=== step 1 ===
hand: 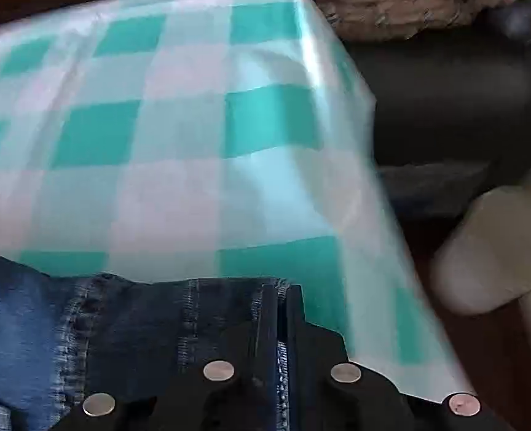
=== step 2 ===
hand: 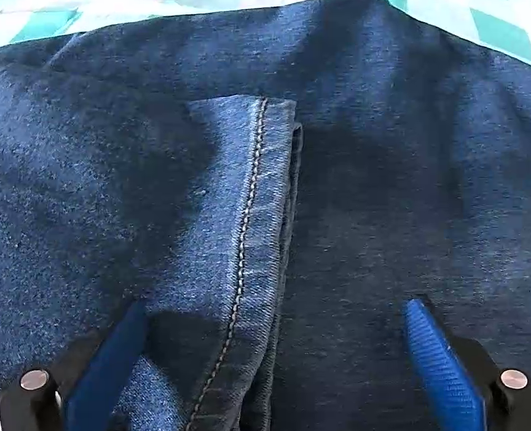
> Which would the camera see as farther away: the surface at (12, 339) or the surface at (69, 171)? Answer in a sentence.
Of the surface at (12, 339) and the surface at (69, 171), the one sitting further away is the surface at (69, 171).
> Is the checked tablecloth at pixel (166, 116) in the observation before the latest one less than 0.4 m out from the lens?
yes
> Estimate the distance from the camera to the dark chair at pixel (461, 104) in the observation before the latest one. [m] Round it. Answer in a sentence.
The image puts the dark chair at pixel (461, 104) in the observation before the latest one at a depth of 0.53 m.
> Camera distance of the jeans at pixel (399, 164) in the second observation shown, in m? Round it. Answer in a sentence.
From the lens, the jeans at pixel (399, 164) in the second observation shown is about 0.15 m away.
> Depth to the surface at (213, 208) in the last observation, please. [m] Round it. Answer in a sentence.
From the lens, the surface at (213, 208) in the last observation is about 0.13 m away.
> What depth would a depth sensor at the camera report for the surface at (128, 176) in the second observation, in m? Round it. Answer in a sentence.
The image puts the surface at (128, 176) in the second observation at a depth of 0.13 m.
